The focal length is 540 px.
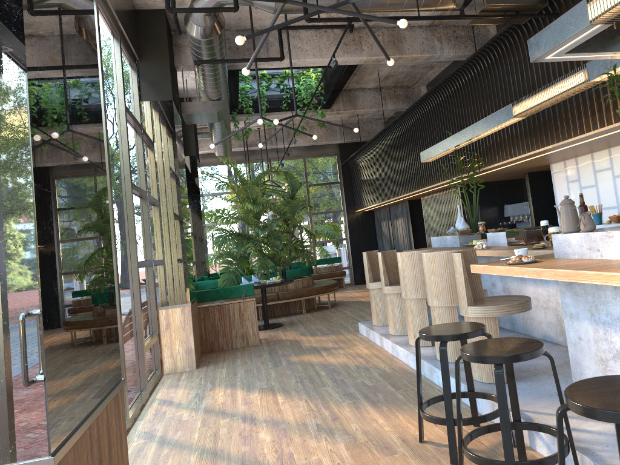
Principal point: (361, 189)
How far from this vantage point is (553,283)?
16.1 feet

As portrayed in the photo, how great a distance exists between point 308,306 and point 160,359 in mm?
4643

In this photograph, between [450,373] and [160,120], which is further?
[160,120]

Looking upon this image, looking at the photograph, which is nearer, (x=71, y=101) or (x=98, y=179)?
(x=71, y=101)

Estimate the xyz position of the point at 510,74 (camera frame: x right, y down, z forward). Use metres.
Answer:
(1.78, -1.38, 6.42)

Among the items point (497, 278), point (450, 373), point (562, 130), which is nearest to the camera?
point (450, 373)

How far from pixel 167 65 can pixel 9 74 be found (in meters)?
5.26

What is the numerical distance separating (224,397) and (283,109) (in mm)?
6823

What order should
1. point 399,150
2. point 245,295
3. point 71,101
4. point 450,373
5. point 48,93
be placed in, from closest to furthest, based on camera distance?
point 48,93
point 71,101
point 450,373
point 245,295
point 399,150

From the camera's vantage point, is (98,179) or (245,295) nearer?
(98,179)

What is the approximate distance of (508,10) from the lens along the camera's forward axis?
5.23m

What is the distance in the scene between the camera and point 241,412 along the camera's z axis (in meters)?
4.46

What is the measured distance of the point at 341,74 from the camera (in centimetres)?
899

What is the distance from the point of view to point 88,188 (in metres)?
2.34

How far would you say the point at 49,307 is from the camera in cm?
174

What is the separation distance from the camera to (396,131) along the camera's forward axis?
10.8m

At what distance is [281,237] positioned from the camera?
11.1m

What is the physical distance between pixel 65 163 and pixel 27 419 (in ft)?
2.97

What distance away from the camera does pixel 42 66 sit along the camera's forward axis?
188 centimetres

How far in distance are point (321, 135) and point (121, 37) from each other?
9010 millimetres

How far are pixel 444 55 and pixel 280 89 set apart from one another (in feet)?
12.2

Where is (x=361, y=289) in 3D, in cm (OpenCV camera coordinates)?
(2, 254, 1372)

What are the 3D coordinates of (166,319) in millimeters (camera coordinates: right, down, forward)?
(-2301, 1541, 6348)
